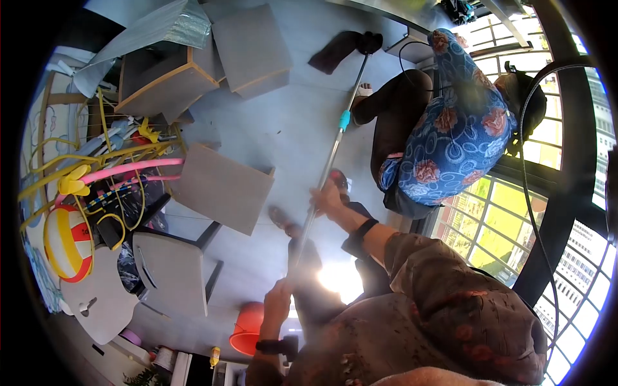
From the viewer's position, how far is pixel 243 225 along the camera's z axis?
2.341 ft

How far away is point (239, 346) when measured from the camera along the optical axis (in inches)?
35.21

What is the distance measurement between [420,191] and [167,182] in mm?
1195

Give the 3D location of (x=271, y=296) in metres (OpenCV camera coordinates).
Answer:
(-0.114, 0.242, 0.423)

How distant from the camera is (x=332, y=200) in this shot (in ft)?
1.539

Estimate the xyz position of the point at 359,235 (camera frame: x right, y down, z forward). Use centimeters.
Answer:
(8.8, 8.5, 42.1)

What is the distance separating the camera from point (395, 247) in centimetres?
34.2

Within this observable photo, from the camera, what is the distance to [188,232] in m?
0.965

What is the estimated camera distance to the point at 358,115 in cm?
90.8

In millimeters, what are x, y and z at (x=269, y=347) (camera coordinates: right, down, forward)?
(-113, 341, 339)

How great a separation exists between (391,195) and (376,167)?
11.8 centimetres

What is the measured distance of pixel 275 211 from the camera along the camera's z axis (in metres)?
1.072

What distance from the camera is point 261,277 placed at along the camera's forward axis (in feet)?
3.972

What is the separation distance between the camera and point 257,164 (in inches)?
38.16
